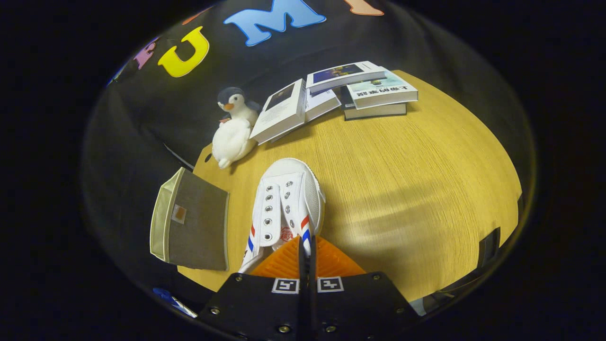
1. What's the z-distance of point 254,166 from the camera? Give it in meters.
roughly 0.438 m
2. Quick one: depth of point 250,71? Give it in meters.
roughly 0.490 m
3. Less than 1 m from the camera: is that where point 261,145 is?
yes
